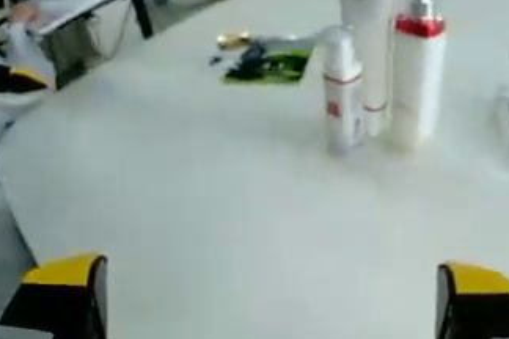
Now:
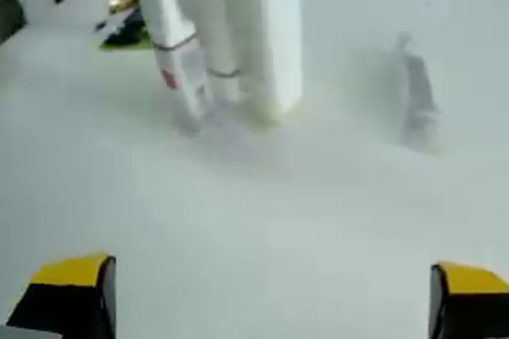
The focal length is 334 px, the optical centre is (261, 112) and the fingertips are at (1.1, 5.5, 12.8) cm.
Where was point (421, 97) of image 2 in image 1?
out of view
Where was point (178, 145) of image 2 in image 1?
[332, 168]
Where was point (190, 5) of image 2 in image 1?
[358, 48]
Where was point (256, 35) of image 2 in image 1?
[413, 77]
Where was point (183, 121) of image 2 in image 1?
[335, 147]
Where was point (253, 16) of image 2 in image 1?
[414, 61]
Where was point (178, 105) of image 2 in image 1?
[334, 133]
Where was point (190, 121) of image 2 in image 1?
[342, 147]
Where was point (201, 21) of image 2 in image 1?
[365, 62]
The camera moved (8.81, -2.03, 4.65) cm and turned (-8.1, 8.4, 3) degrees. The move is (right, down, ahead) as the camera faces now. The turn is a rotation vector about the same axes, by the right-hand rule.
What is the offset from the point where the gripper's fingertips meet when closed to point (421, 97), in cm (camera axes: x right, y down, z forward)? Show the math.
In image 1: out of view, so can't triangulate
Estimated depth ~ 23.2 cm
Right of the camera ~ 12.1 cm
Down from the camera ~ -1.2 cm
Offset = (right, down, depth) - fingertips = (12.1, -1.2, 23.2) - (1.1, 5.5, 12.8) = (11.0, -6.7, 10.4) cm
Would closing now pinch that exact spot? no
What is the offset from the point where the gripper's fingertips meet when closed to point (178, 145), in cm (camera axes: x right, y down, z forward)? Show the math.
In image 1: (332, 168)
Lens distortion: small
Without the rotation = (332, 168) rotated by (8.1, -8.4, -3) degrees = (283, 117)
Shift in x = 283 - 178 = 105 px
Pixels from centre = 283 - 261 = 22 px
Depth = (focal length * move right - pixels from centre * move ahead) / shift = (334 * 8.81 - 22 * 4.65) / 105 = (2942.54 - 102.3) / 105 = 2840.24 / 105 = 27.0 cm
Right of the camera ~ -6.9 cm
Down from the camera ~ 2.7 cm
Offset = (right, down, depth) - fingertips = (-6.9, 2.7, 27.0) - (1.1, 5.5, 12.8) = (-8.0, -2.8, 14.2) cm
Would closing now pinch that exact spot? no
